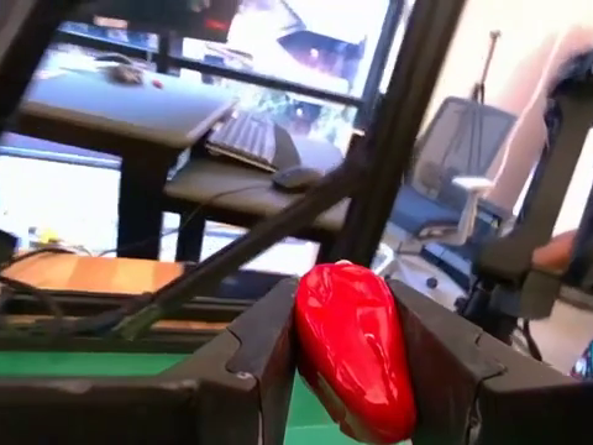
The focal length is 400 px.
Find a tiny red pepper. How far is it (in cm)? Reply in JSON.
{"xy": [351, 352], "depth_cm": 8.2}
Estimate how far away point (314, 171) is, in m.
0.820
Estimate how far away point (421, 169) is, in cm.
224.5
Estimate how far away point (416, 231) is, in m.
1.858
